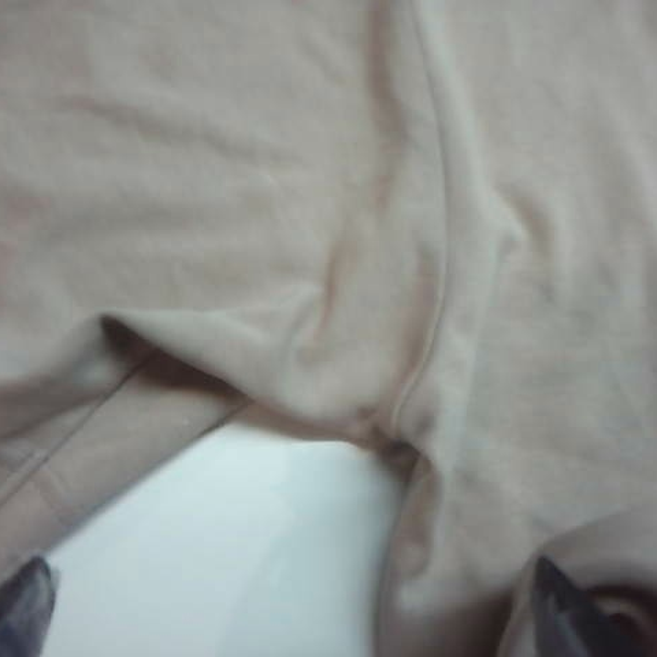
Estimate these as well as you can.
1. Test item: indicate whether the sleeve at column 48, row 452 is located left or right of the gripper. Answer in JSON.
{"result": "left"}
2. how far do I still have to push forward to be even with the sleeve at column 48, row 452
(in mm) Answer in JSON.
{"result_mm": 65}
